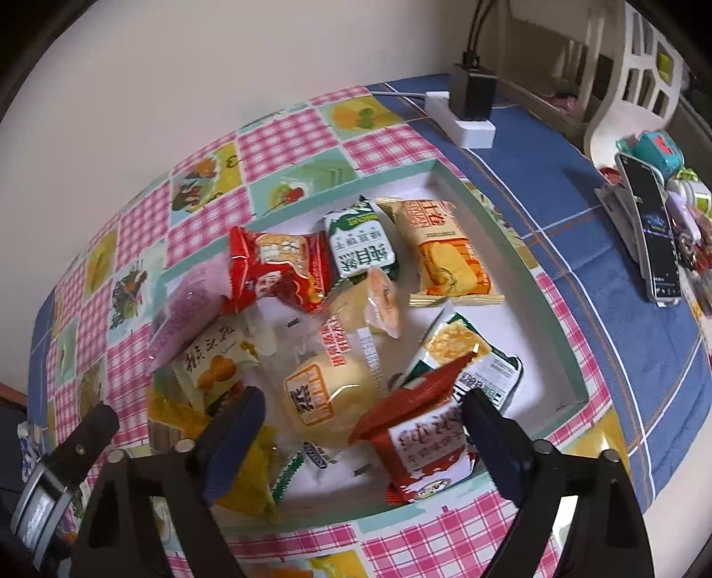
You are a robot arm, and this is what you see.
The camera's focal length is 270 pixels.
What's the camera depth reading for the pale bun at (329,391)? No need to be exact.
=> About 133 mm
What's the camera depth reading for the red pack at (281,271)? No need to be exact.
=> About 167 mm
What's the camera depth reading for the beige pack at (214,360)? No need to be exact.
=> About 168 mm
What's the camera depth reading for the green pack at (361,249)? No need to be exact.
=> About 189 mm
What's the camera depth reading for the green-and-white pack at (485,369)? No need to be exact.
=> About 132 mm
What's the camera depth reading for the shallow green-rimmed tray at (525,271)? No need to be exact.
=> About 165 mm
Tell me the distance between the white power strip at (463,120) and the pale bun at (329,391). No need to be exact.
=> About 311 mm
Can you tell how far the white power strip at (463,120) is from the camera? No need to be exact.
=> About 240 mm
